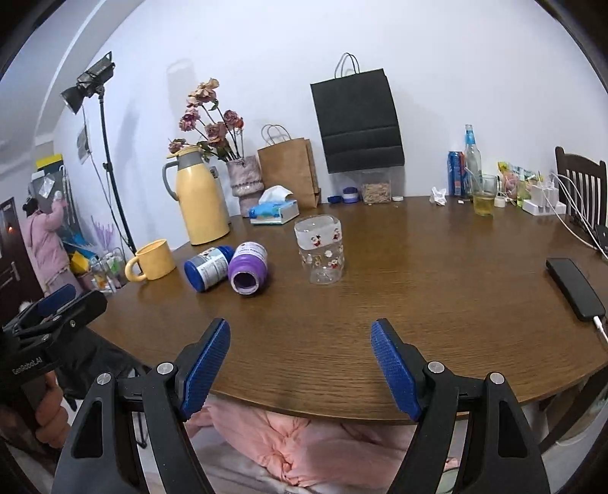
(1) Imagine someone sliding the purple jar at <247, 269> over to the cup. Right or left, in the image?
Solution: left
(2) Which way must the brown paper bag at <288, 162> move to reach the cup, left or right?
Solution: left
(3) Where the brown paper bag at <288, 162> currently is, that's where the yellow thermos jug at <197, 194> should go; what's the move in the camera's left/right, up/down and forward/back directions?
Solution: right 0.263 metres / up 0.163 metres / forward 0.175 metres
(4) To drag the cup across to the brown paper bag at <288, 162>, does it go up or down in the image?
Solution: up
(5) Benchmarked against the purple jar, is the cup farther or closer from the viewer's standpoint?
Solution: farther
